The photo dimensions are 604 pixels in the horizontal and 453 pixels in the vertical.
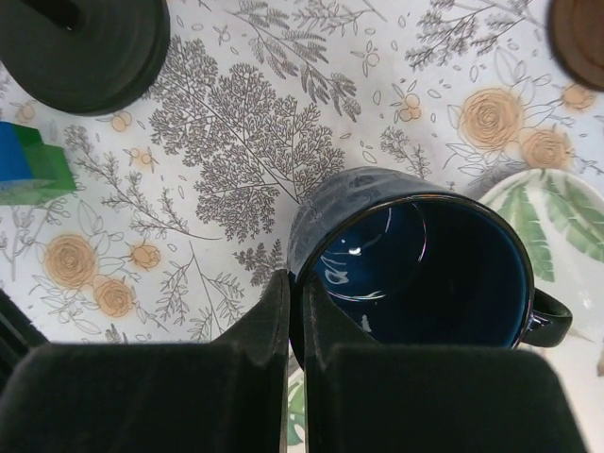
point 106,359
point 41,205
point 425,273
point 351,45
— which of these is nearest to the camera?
point 106,359

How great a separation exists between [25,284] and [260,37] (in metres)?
0.24

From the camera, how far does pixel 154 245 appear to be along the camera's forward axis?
0.26m

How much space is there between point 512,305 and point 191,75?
228 mm

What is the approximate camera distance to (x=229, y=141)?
0.813 ft

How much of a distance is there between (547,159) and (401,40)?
12.1 centimetres

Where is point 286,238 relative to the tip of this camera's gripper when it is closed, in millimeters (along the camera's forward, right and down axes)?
(102, -9, -14)

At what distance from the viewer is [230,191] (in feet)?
0.82

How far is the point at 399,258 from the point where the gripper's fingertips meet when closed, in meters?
0.09

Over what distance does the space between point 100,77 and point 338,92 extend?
0.15 m

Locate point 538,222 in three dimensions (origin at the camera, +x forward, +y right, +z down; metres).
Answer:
(0.237, 0.152, -0.005)

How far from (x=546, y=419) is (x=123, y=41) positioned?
27.6 centimetres

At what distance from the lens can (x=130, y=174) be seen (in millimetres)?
254

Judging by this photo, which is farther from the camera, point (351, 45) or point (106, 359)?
point (351, 45)

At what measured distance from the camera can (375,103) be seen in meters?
0.24

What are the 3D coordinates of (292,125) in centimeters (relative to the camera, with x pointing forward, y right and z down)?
(24.4, -0.7, -6.9)

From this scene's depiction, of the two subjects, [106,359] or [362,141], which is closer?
[106,359]

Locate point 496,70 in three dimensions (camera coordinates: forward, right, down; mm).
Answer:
(233, 124, -102)

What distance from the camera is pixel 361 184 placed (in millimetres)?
156

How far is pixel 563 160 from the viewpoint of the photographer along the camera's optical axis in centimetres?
23.6

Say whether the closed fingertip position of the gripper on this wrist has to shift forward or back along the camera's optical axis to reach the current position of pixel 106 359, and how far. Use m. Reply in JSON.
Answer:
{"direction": "back", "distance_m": 0.116}

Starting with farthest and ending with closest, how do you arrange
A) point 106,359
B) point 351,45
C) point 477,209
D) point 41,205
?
point 41,205 > point 351,45 > point 477,209 > point 106,359

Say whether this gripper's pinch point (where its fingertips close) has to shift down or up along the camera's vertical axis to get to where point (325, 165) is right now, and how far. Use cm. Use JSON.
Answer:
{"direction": "up", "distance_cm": 6.2}

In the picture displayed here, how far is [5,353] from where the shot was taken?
272 mm

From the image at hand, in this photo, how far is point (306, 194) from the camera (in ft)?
0.81

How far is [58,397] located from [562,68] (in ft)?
0.97
